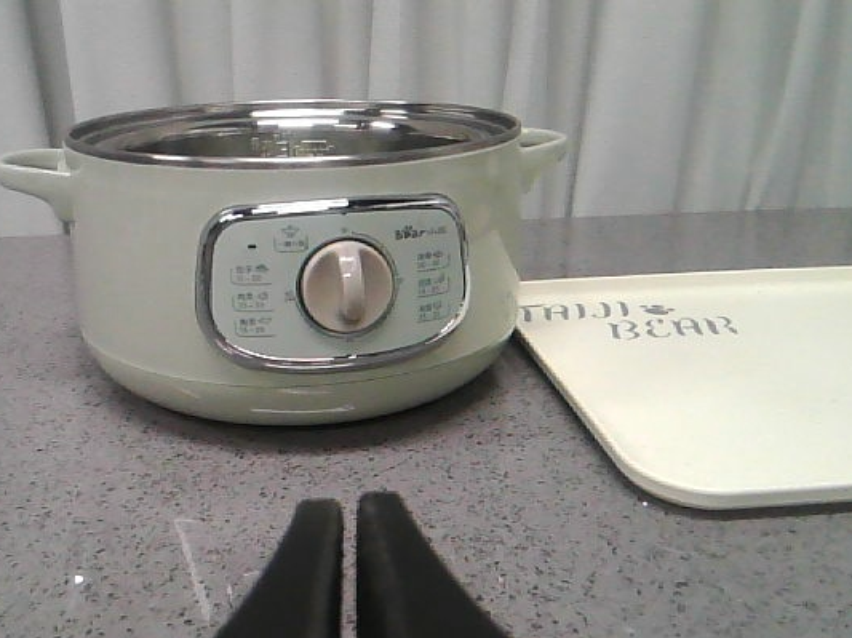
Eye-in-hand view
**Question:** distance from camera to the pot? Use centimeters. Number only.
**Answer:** 32.4

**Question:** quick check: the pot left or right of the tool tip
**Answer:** left

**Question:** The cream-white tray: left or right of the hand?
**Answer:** right

